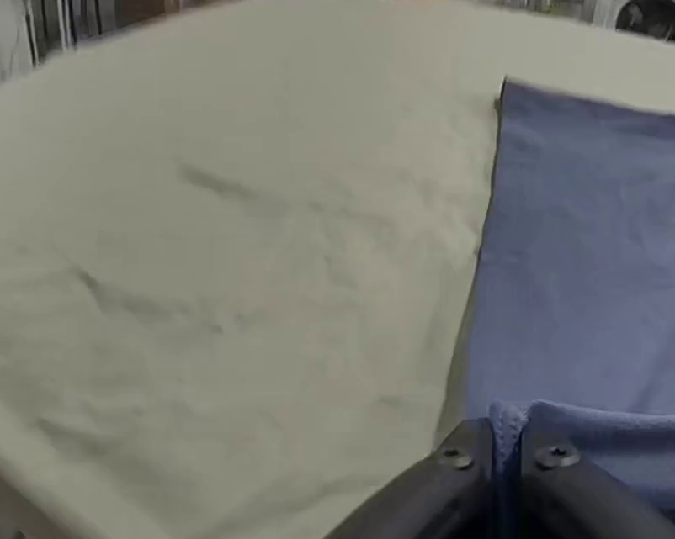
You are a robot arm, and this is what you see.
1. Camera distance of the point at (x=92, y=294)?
24.5 centimetres
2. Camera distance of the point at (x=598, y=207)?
27.0 centimetres
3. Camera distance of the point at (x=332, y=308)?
22.8 centimetres
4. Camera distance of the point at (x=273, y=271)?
25.0 centimetres
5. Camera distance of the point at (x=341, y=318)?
22.2 centimetres
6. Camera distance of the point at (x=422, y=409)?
18.2 centimetres
